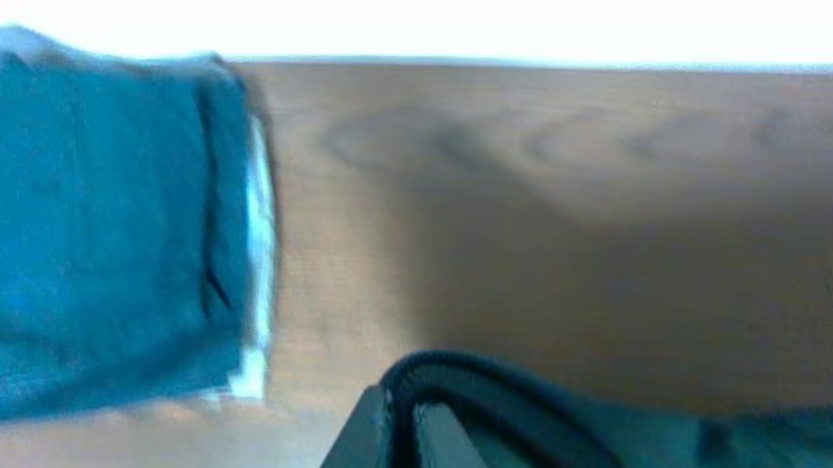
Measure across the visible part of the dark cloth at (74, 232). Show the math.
Physical size ≈ 25.9 cm
Opposite edges: (74, 69), (74, 411)
Size in the image = 411 − 69 = 342 px
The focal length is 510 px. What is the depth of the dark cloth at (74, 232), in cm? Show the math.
Depth = focal length × physical size / size in the image = 510 × 25.9 / 342 = 38.6 cm
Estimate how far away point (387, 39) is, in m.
0.483
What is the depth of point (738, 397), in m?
0.439
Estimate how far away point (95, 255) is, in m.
0.375
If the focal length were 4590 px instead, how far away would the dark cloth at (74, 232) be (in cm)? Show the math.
Depth = focal length × physical size / size in the image = 4590 × 25.9 / 342 = 347.6 cm
